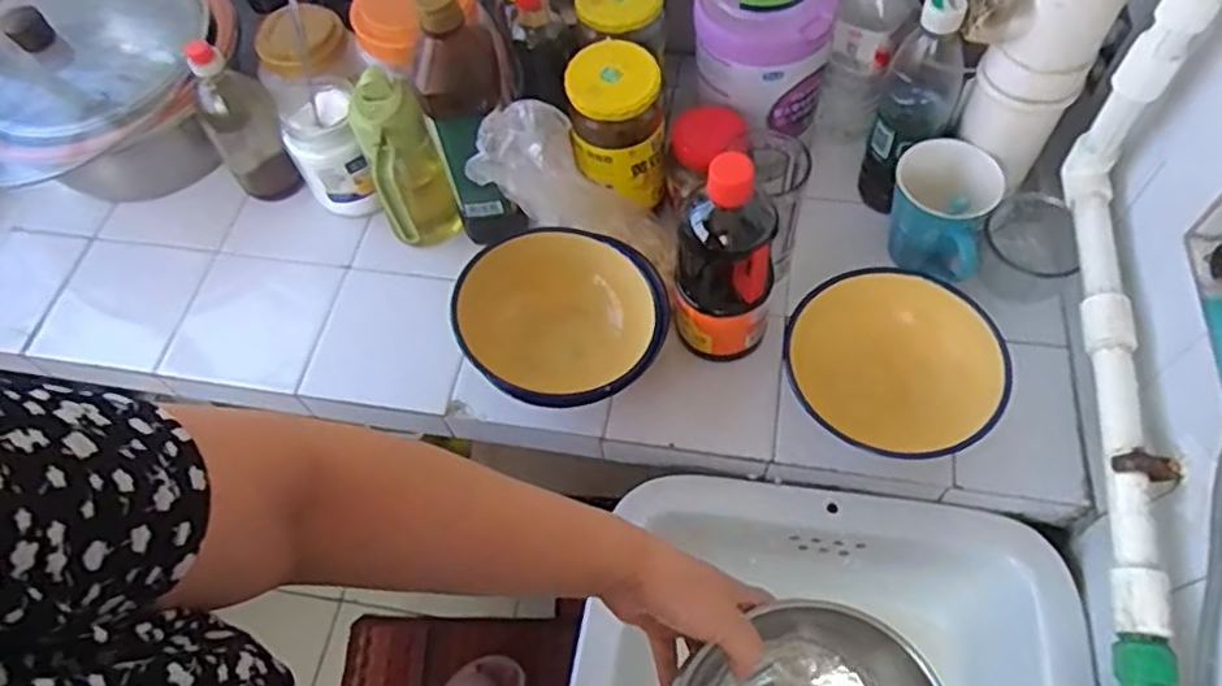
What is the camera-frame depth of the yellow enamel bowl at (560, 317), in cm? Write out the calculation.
Opposite edges: (450, 317), (671, 317)
Actual span parallel to the image plane ~ 19.8 cm
Apparent span = 671 - 450 = 221 px
Focal length ~ 790 px
Depth = focal length * actual span / apparent span = 790 * 19.8 / 221 = 70.8 cm
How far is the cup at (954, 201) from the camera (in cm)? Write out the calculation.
Opposite edges: (961, 140), (924, 273)
Actual span parallel to the image plane ~ 12.7 cm
Apparent span = sqrt((961 - 924)**2 + (273 - 140)**2) = 138 px
Depth = focal length * actual span / apparent span = 790 * 12.7 / 138 = 72.7 cm
